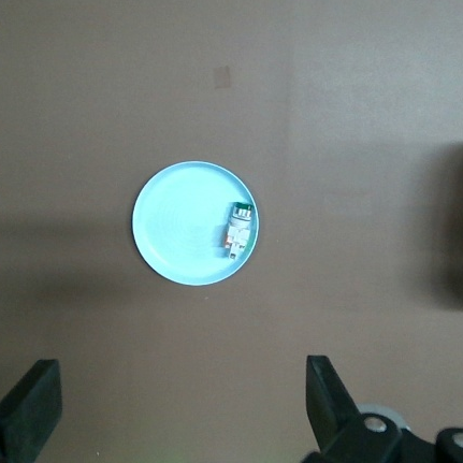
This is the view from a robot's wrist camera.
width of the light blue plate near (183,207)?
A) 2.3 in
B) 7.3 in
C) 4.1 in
B) 7.3 in
